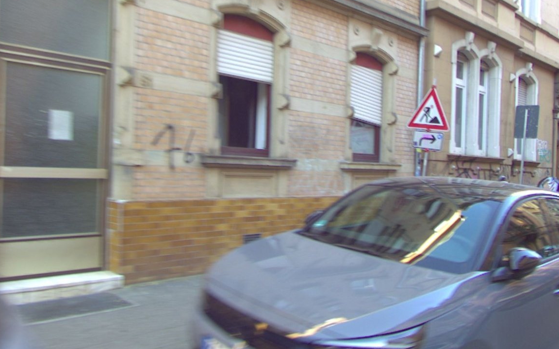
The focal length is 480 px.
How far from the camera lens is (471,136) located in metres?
11.3

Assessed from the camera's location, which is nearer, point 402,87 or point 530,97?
point 402,87

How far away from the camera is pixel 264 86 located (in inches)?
291

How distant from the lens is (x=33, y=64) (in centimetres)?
475

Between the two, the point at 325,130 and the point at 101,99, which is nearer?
the point at 101,99

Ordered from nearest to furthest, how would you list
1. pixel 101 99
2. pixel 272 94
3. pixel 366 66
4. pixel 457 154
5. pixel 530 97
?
pixel 101 99, pixel 272 94, pixel 366 66, pixel 457 154, pixel 530 97

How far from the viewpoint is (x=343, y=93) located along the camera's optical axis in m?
8.01

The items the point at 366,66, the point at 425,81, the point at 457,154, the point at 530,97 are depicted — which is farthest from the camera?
the point at 530,97

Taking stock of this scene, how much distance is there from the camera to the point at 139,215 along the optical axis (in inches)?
209

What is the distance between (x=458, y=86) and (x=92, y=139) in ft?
29.4

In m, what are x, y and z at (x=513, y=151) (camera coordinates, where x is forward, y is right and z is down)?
(12.47, 5.77, -0.54)

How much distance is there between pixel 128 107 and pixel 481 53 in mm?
8689

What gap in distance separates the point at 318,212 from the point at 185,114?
257cm

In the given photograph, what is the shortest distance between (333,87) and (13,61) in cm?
478

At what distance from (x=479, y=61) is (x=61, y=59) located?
9.28 meters

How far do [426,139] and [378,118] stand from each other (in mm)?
2567

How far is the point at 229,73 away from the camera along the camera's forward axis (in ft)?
21.5

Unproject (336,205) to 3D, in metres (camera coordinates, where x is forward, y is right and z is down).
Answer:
(3.92, 0.45, 0.24)

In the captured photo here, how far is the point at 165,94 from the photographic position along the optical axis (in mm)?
5627

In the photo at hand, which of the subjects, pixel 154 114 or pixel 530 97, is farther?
pixel 530 97

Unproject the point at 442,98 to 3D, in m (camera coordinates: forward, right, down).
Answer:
(10.01, 3.26, -1.48)

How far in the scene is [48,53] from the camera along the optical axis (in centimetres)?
480

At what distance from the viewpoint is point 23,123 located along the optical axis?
185 inches
